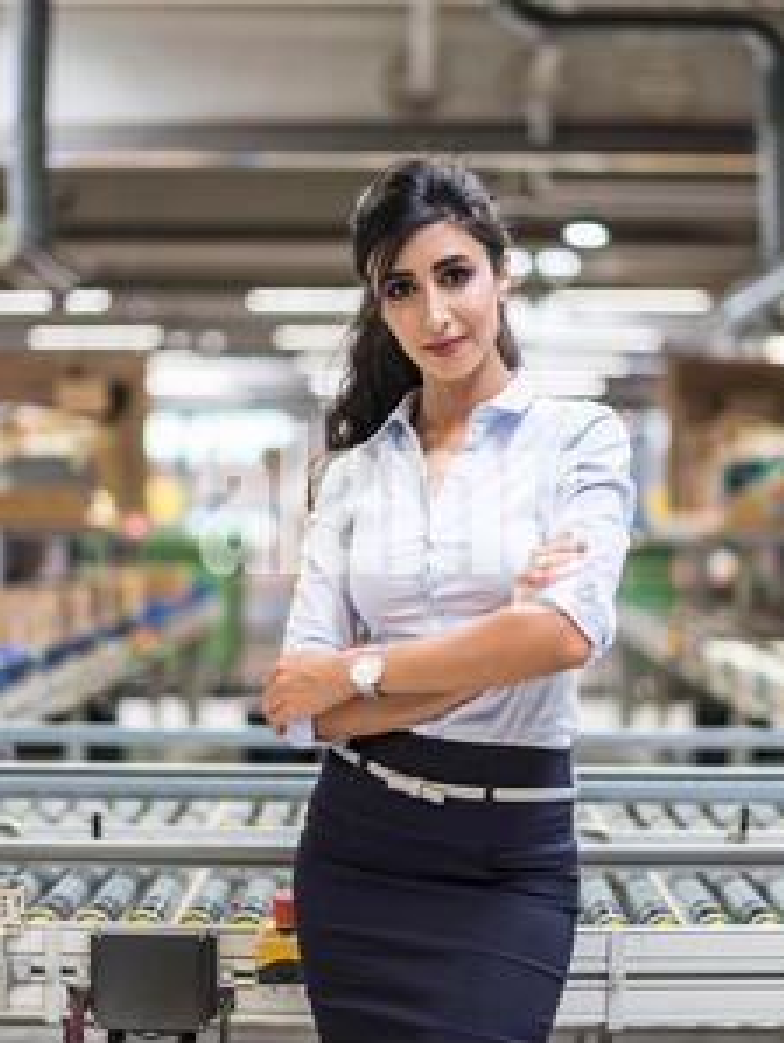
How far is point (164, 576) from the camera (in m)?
8.273
